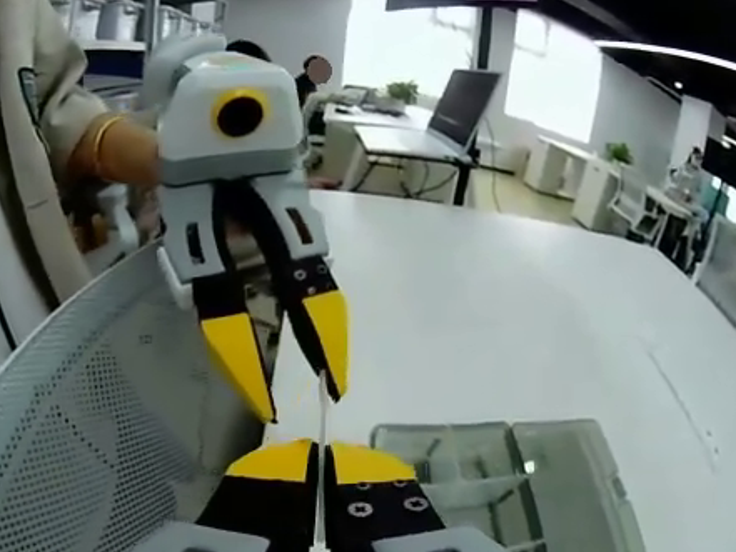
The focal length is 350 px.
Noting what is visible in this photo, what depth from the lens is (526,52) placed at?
12.838 feet

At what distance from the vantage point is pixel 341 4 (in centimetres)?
362.2

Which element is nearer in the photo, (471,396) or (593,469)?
(593,469)

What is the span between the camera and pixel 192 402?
234mm

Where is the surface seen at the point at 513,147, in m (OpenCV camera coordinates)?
(2.133, -1.833, 4.559)

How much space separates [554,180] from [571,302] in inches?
174.87

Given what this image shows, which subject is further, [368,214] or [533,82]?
[533,82]

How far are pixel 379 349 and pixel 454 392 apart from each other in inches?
3.70

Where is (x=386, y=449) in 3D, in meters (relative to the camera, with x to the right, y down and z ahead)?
(0.017, 0.134, 0.250)

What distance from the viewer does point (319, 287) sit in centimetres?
16.5

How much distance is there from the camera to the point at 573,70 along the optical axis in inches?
154.92

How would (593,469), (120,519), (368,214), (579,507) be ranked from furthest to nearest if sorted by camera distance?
(368,214) > (593,469) > (579,507) > (120,519)

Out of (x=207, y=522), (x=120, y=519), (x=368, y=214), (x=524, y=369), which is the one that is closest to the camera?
(x=207, y=522)

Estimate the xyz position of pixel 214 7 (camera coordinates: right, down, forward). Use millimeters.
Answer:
(-1474, -2844, 2630)

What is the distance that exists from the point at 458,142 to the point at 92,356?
89.5 centimetres

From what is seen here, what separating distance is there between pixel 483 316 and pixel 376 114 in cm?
256.1

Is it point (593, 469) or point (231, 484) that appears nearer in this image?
point (231, 484)

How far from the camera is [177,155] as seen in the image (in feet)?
0.484

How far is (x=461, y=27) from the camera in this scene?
12.435 ft

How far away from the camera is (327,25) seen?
3.767 m

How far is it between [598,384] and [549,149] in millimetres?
4542

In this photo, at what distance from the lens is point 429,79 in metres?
4.149

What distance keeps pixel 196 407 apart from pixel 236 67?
236 millimetres
